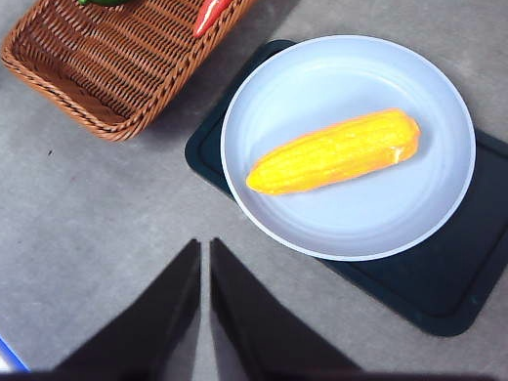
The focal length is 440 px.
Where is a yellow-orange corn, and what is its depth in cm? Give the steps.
Pixel: (336, 151)
Edge pixels: (247, 183), (418, 126)
Span in the image = √((418 − 247)² + (183 − 126)²) = 180 px
Physical span ≈ 13.7 cm
Depth = focal length × physical span ÷ span in the image = 440 × 13.7 ÷ 180 = 33.5 cm
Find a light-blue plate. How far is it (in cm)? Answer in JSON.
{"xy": [312, 77], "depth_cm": 41.1}
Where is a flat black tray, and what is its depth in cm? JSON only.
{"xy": [459, 284], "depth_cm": 32.7}
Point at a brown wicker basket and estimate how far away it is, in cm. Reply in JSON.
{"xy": [107, 58], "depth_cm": 47.4}
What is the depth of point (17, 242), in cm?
42.5
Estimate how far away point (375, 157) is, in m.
0.337
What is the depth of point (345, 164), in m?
0.340
